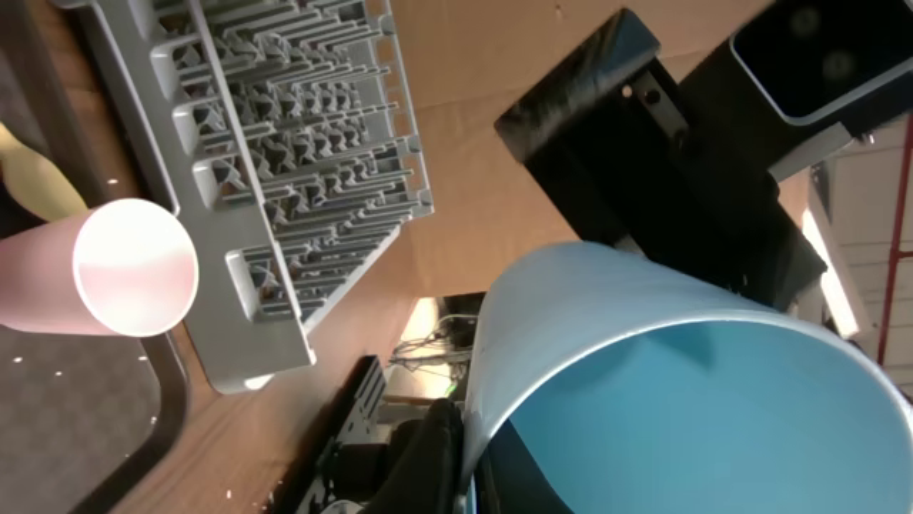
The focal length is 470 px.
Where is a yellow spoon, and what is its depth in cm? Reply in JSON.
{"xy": [43, 192], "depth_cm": 27.9}
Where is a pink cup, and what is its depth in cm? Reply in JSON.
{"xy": [131, 297], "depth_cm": 26.5}
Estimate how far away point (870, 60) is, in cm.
14.6
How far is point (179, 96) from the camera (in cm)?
32.7
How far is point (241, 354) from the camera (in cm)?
38.7
